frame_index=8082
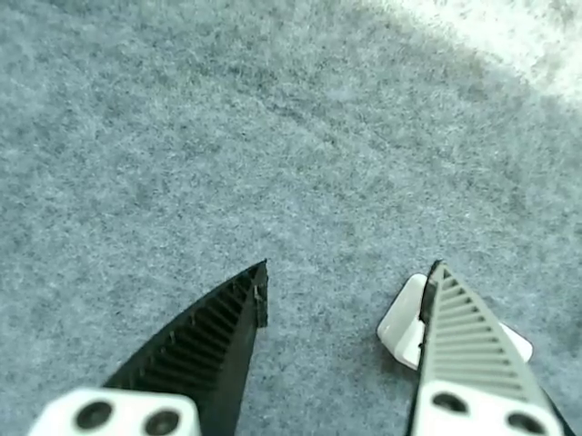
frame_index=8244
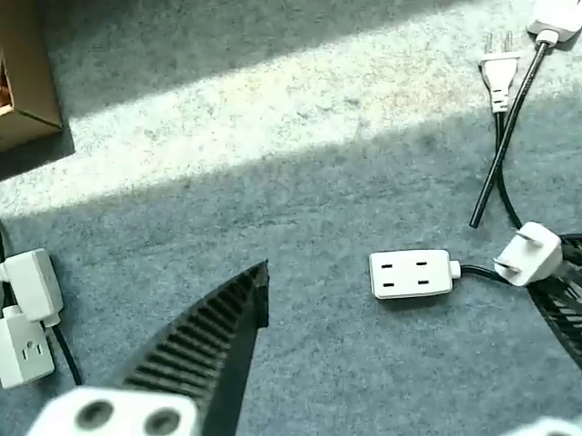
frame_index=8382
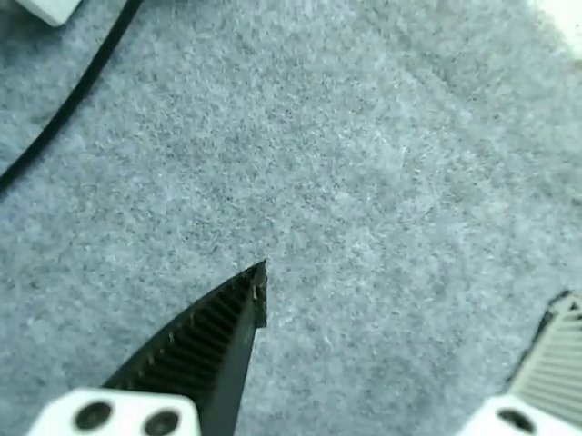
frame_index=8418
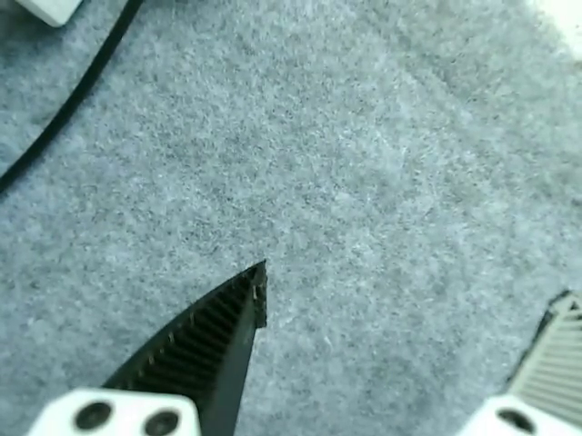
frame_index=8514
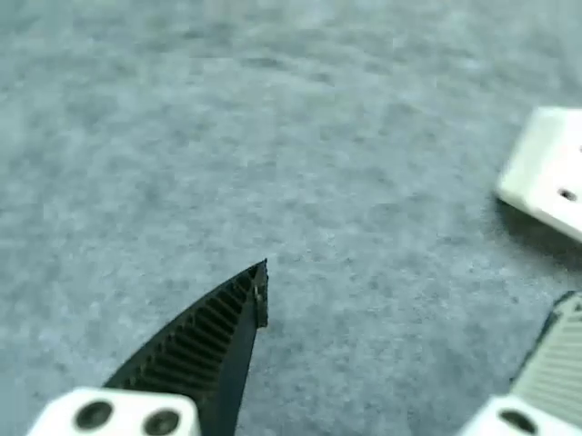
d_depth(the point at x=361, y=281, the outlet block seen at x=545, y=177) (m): 0.024
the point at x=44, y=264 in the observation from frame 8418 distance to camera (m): 0.132
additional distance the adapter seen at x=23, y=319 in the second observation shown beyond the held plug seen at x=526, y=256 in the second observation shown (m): 0.147
